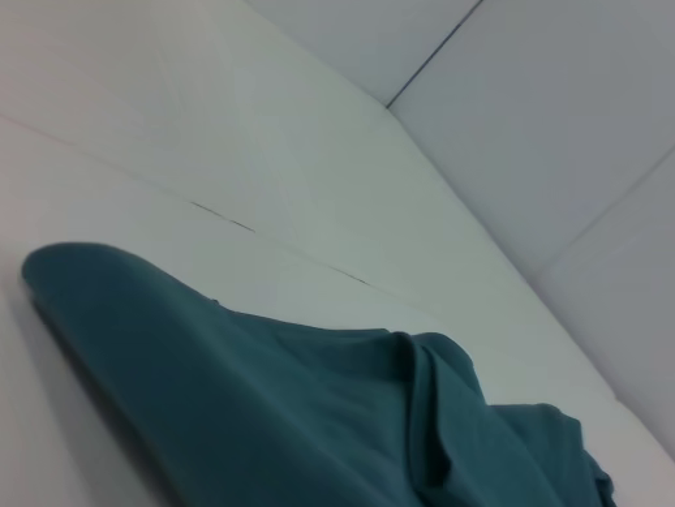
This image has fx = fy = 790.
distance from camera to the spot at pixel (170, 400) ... 25.9cm.
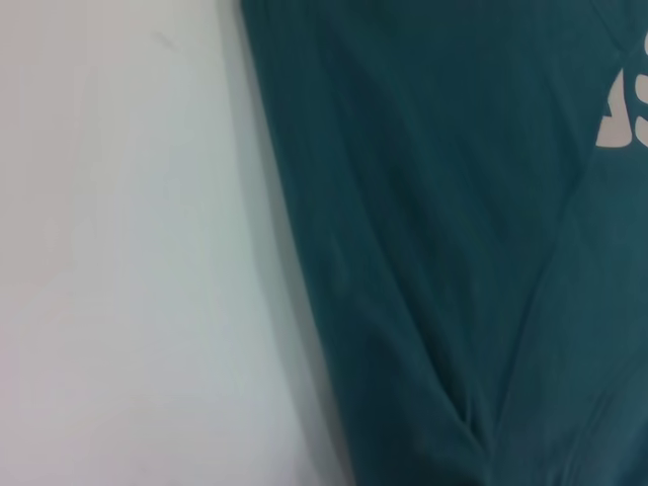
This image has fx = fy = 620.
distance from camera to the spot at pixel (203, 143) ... 17.5cm.
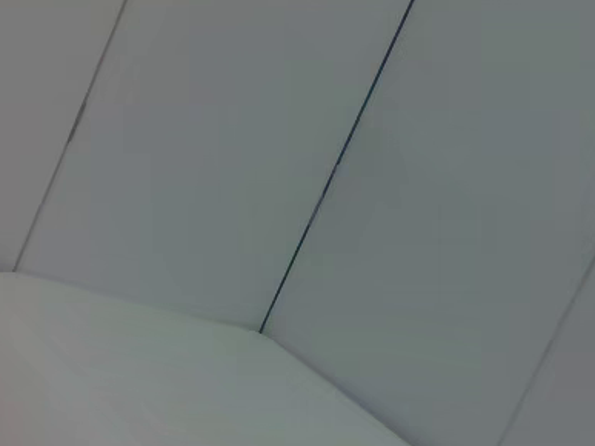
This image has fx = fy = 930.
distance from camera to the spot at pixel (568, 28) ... 109.9cm.
